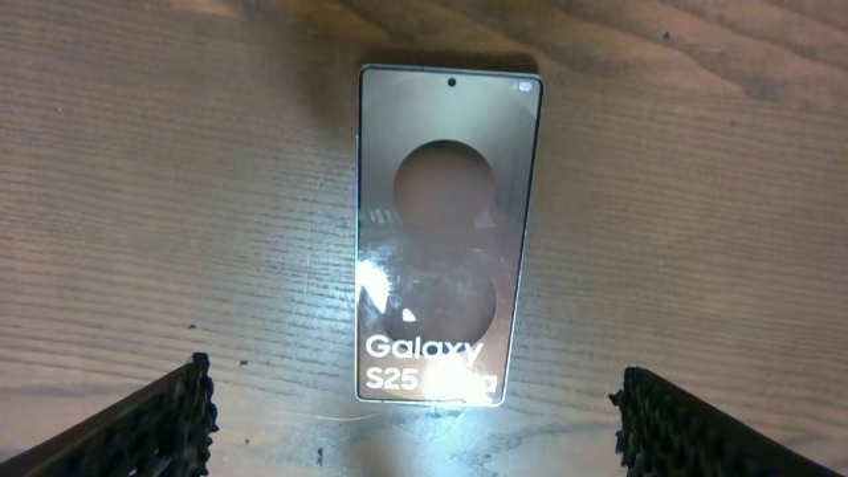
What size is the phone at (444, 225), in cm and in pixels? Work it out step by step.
True span ≈ 16.1 cm
Opposite edges: (436, 402), (452, 69)
Span in pixels = √((452 - 436)² + (402 - 69)²) = 333 px
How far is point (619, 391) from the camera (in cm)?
23.8
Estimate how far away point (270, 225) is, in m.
0.200
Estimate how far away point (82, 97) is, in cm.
17.8
